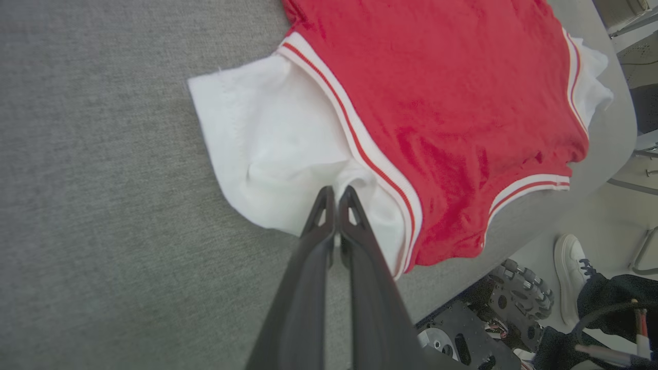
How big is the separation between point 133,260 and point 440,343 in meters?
0.464

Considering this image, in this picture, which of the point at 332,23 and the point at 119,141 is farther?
the point at 332,23

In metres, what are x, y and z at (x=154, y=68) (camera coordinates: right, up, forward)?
(-0.082, 0.052, 0.117)

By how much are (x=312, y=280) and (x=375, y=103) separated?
0.122 metres

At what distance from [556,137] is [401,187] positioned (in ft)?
0.700

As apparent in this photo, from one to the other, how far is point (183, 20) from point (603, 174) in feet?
1.643

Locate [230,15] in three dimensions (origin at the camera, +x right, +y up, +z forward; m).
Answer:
(-0.053, 0.088, 0.134)

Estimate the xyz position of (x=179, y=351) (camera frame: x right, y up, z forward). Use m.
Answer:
(-0.070, -0.083, 0.115)

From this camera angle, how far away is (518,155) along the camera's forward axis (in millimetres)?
210

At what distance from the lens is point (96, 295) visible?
0.102 metres

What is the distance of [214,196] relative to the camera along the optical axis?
0.123 m

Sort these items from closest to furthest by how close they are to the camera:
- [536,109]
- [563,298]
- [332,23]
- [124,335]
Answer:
1. [124,335]
2. [332,23]
3. [536,109]
4. [563,298]

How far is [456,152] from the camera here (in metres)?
0.171

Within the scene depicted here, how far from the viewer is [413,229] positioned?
140 millimetres

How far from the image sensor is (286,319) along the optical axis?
56mm

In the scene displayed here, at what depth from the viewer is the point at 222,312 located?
0.403 feet

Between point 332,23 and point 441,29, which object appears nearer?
point 332,23

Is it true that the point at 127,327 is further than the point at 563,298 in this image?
No

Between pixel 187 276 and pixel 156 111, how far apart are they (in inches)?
3.10

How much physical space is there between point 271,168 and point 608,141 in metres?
0.479

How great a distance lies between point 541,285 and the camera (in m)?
0.451

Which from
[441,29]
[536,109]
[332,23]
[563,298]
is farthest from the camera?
[563,298]

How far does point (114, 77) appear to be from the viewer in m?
0.110
